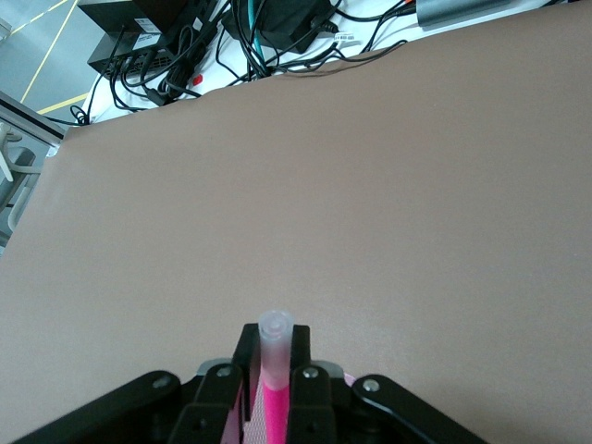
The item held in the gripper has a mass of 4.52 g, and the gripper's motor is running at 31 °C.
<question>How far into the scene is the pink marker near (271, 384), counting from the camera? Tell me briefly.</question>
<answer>Close to 156 millimeters.</answer>
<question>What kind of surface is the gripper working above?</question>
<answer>A plain, flat brownish surface</answer>
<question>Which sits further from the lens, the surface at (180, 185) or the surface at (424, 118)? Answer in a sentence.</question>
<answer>The surface at (180, 185) is further away.</answer>
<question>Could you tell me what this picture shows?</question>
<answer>A black gripper holds a translucent tube-like object with bright pink in its lower part over a plain brownish surface, with black boxes and tangled cables at the far edge.</answer>
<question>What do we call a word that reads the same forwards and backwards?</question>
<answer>It is called a palindrome.</answer>
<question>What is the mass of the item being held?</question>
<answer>4.52 g</answer>
